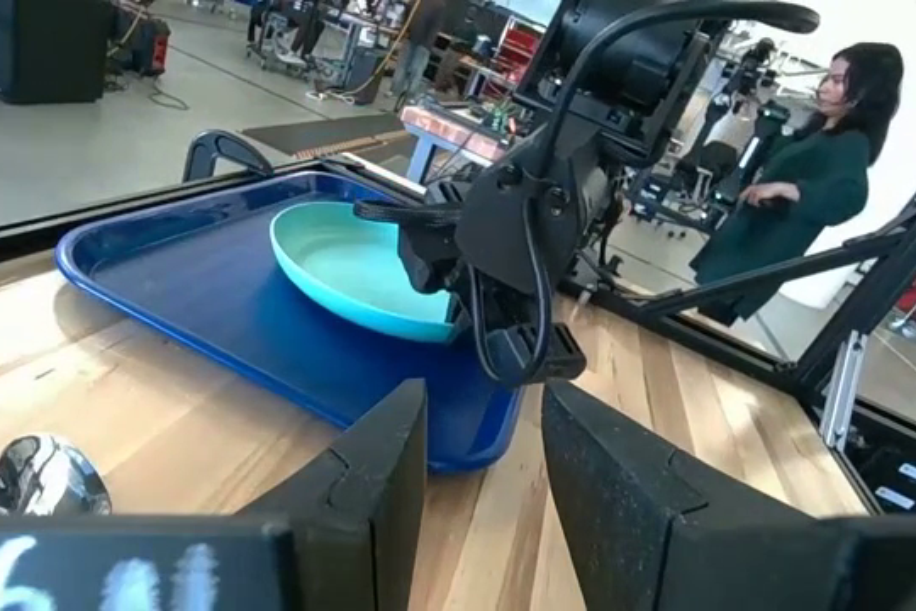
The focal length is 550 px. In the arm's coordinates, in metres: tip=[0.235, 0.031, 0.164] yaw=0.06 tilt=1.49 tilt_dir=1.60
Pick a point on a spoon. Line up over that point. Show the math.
Spoon: pixel (48, 481)
Going straight down, the gripper lands: below the picture
Gap right in the picture ≈ -0.137 m
Gap up in the picture ≈ 0.094 m
Picture right, in the arm's axes = (cos(yaw), sin(yaw)) = (cos(0.06), sin(0.06)) = (0.998, 0.060)
Picture up, in the arm's axes = (-sin(yaw), cos(yaw)) = (-0.060, 0.998)
Move = gap right × picture right + gap up × picture up = -0.137 × (0.998, 0.060) + 0.094 × (-0.060, 0.998) = (-0.142, 0.086) m
Target = tip + move = (0.235, 0.031) + (-0.142, 0.086) = (0.093, 0.117) m
Length of the move = √((-0.142)² + 0.086²) = 0.166 m
Already lined up (within 0.02 m)? 0.166 ≥ 0.02, so no
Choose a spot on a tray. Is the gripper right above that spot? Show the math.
Tray: pixel (175, 262)
Going straight down, the gripper lands: below the picture
Gap right in the picture ≈ -0.187 m
Gap up in the picture ≈ 0.339 m
Picture right, in the arm's axes = (cos(yaw), sin(yaw)) = (cos(0.06), sin(0.06)) = (0.998, 0.060)
Picture up, in the arm's axes = (-sin(yaw), cos(yaw)) = (-0.060, 0.998)
Move = gap right × picture right + gap up × picture up = -0.187 × (0.998, 0.060) + 0.339 × (-0.060, 0.998) = (-0.207, 0.327) m
Target = tip + move = (0.235, 0.031) + (-0.207, 0.327) = (0.028, 0.358) m
Length of the move = √((-0.207)² + 0.327²) = 0.387 m
Lined up (within 0.02 m)? 0.387 ≥ 0.02, so no
